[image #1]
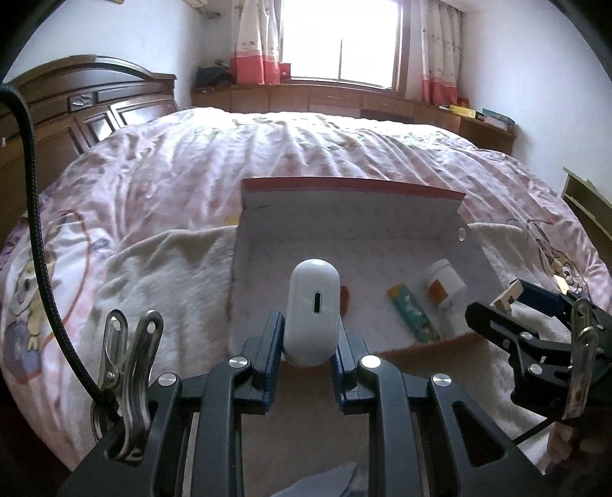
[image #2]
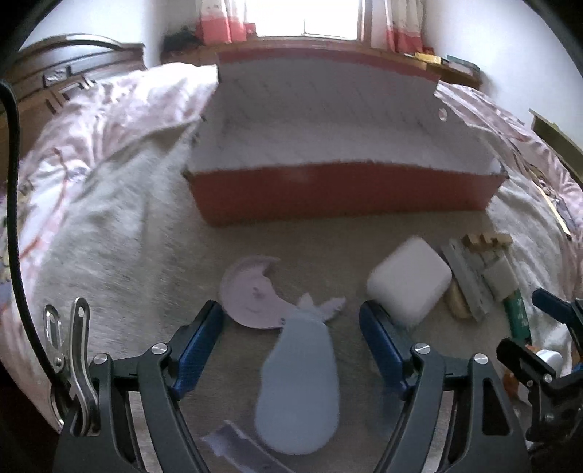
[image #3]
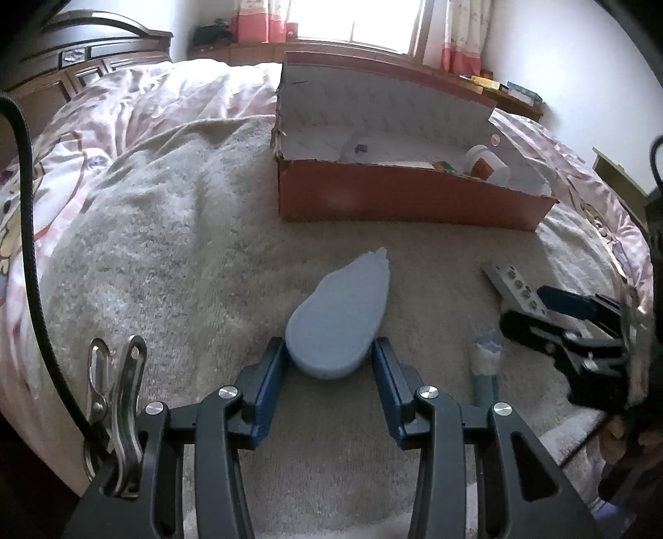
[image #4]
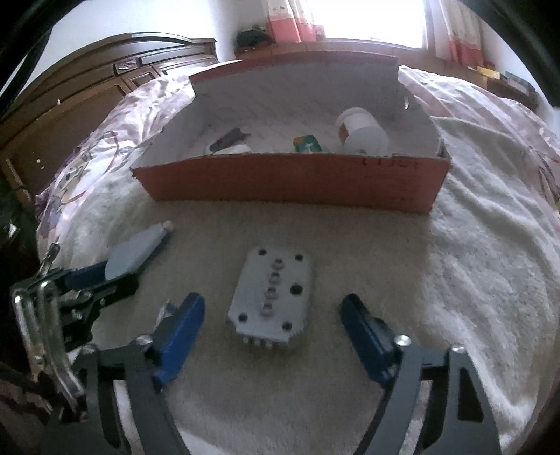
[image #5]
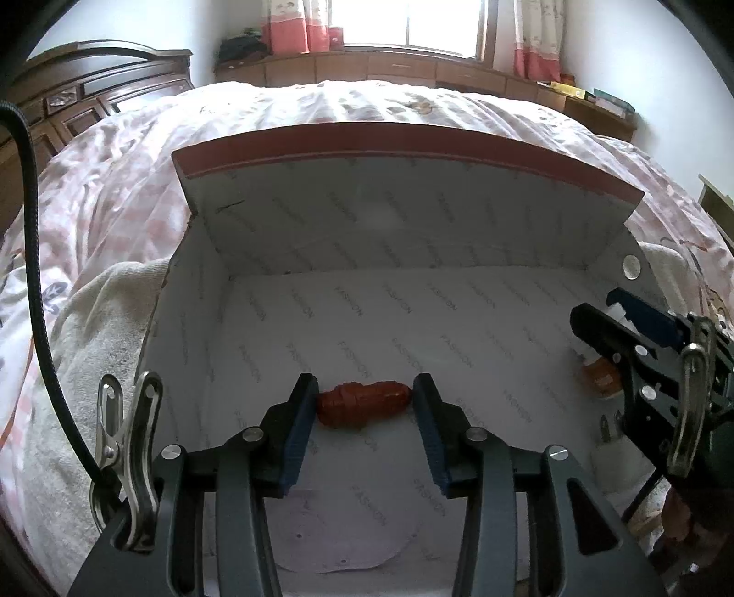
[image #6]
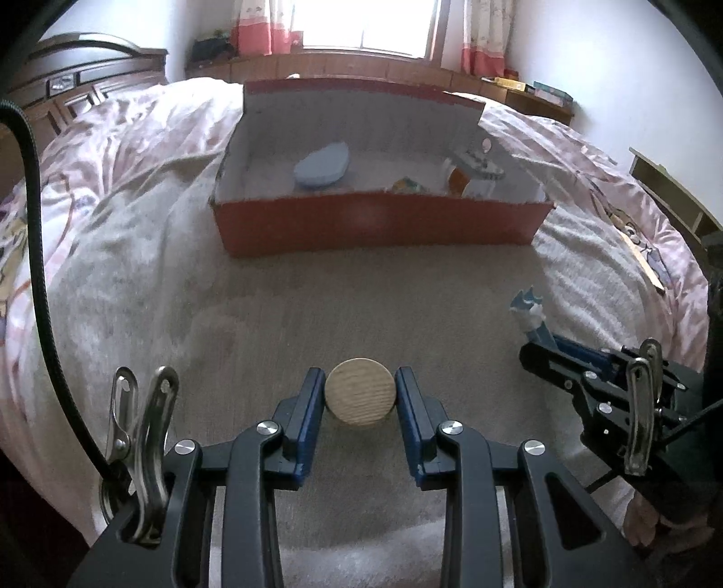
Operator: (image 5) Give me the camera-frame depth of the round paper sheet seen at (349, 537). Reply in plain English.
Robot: It's roughly 91 mm from the lens.
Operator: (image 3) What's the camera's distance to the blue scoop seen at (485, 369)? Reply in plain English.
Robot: It's roughly 116 mm from the lens.
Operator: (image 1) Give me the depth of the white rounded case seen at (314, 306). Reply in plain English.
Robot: Close to 87 mm.
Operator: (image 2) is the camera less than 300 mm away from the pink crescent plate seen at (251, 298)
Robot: yes
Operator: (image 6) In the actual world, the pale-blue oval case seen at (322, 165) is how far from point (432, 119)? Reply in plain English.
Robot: Roughly 170 mm.
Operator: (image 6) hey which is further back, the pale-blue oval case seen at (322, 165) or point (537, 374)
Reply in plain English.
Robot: That would be the pale-blue oval case seen at (322, 165).
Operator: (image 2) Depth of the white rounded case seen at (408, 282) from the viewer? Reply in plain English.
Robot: I'd estimate 114 mm.
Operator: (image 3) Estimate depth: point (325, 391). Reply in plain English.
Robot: About 115 mm from the camera.
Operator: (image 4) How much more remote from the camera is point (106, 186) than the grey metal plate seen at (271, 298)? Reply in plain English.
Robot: Depth difference is 138 mm.
